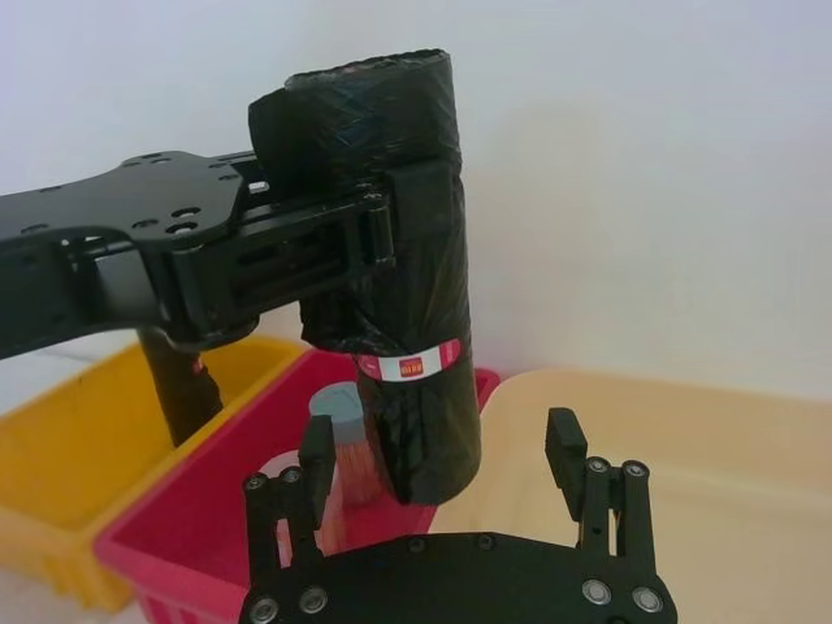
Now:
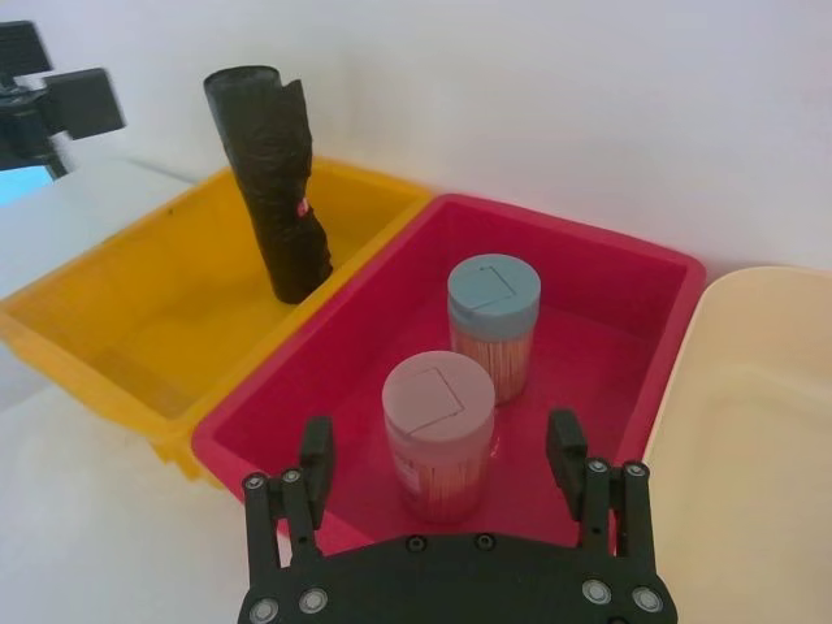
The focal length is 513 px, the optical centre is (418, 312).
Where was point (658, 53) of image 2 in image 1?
hidden
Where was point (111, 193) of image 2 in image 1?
[12, 376]
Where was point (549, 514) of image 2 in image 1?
hidden
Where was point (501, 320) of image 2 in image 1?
[349, 425]
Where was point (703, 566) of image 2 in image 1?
hidden
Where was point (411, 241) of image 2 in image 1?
[286, 382]
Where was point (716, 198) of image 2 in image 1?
[497, 327]
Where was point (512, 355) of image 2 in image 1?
[365, 455]
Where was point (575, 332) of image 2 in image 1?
hidden
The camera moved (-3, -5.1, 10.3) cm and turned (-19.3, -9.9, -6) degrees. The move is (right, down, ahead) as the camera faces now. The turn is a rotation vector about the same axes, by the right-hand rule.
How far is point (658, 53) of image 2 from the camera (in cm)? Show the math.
In image 1: hidden, so can't triangulate
Depth by eye ≈ 27.1 cm
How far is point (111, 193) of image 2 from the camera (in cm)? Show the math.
In image 1: (12, 376)
Lens distortion: small
Without the rotation = (12, 376) rotated by (19.3, 9.9, 6) degrees = (136, 168)
Shift in x = 136 − 111 = 25 px
Pixels from centre = 136 − 418 = -282 px
Depth = (focal length × move right − pixels from centre × move ahead) / shift = (513 × (-3) − (-282) × 10.3) / 25 = (-1539 − (-2904.6)) / 25 = 1365.6 / 25 = 54.6 cm
